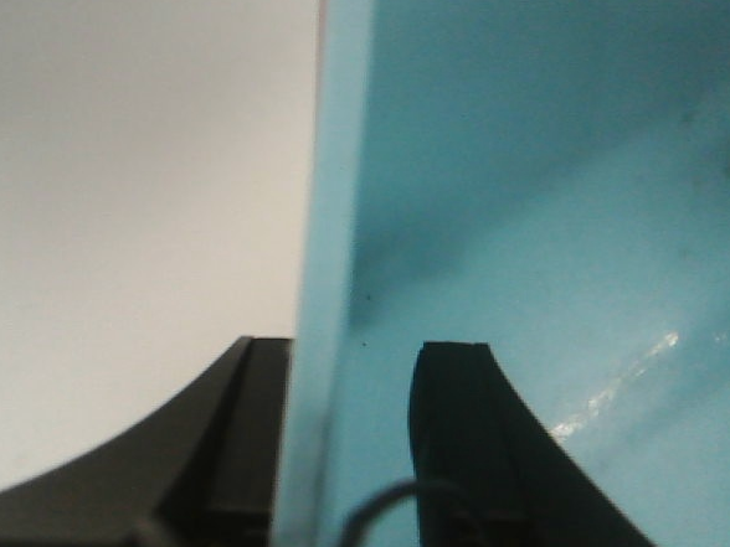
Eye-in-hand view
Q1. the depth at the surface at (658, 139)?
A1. approx. 18.7 cm

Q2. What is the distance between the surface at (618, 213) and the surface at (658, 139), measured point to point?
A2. approx. 2.5 cm

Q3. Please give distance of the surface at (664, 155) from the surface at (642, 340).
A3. approx. 5.8 cm

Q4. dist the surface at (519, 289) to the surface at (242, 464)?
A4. approx. 13.2 cm

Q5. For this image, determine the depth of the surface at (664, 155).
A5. approx. 18.8 cm

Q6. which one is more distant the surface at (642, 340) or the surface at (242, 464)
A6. the surface at (642, 340)

